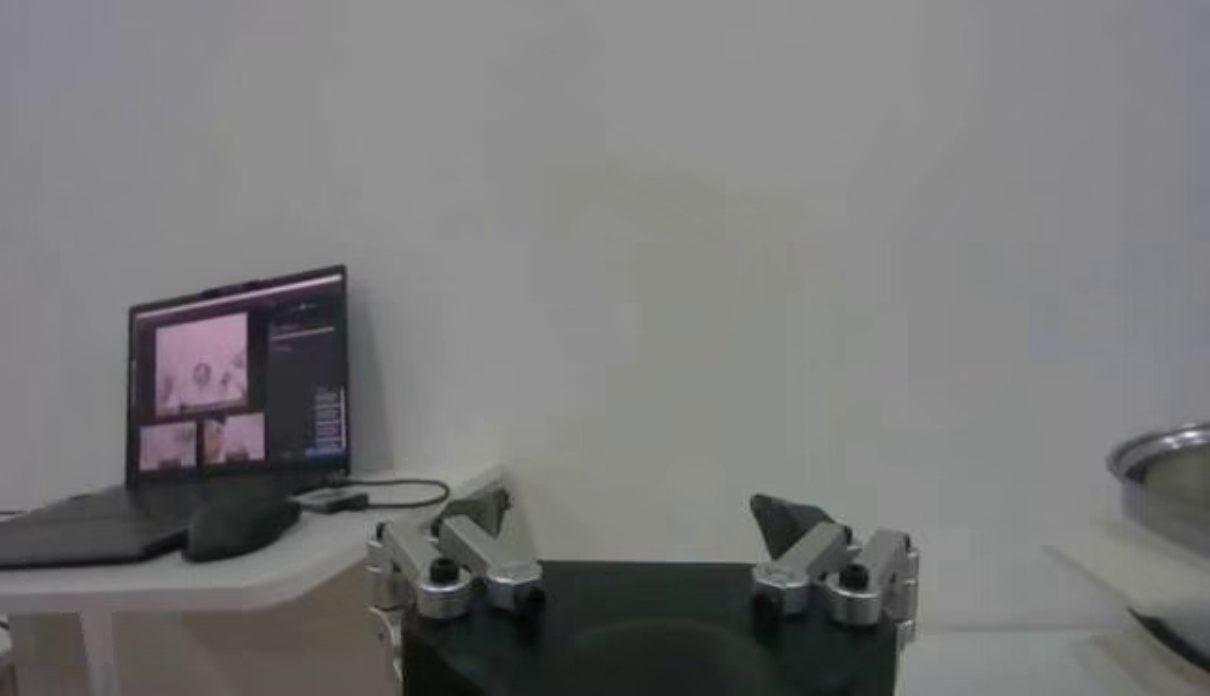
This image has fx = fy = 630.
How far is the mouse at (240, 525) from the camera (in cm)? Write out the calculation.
True size ~ 8.5 cm
Edges: (187, 536), (299, 514)
Apparent size = sqrt((299 - 187)**2 + (536 - 514)**2) = 114 px
Distance from the camera = focal length * true size / apparent size = 630 * 8.5 / 114 = 47.0 cm
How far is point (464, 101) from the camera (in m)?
0.725
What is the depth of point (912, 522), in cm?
59.8
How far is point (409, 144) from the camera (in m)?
0.741
